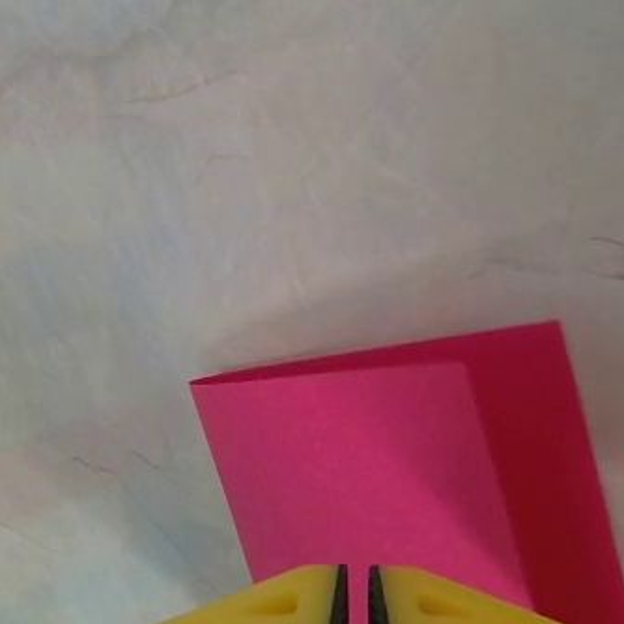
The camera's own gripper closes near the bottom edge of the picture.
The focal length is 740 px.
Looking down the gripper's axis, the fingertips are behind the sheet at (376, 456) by 1.4 in.
